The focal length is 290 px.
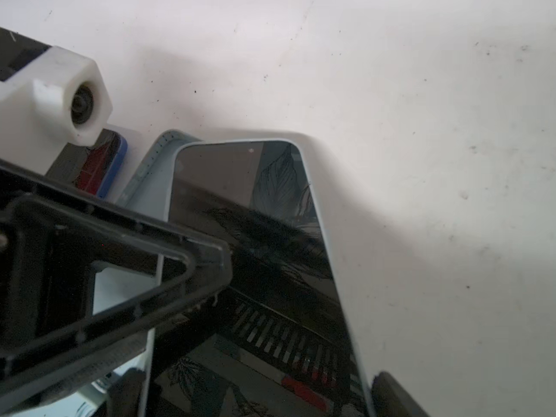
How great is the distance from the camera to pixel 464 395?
13.5cm

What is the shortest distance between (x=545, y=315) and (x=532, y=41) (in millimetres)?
152

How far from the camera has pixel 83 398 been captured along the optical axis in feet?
0.51

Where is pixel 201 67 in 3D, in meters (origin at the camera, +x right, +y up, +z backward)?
(-0.060, 0.102, -0.227)

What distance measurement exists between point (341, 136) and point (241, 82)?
8.4 cm

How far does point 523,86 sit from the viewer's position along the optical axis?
180 mm

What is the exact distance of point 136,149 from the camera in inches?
8.28

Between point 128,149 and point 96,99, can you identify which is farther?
point 128,149

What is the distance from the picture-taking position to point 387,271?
0.514 feet

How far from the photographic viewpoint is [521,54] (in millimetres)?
188

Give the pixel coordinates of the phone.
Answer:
(250, 258)

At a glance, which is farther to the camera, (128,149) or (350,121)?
(128,149)

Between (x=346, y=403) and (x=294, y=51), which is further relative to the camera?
(x=294, y=51)

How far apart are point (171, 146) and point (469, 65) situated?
198 millimetres

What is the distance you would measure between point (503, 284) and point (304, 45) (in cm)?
18.5

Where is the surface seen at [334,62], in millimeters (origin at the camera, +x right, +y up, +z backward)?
(38, 94, -208)

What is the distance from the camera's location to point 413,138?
0.588 feet

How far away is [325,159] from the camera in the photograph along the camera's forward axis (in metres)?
0.18
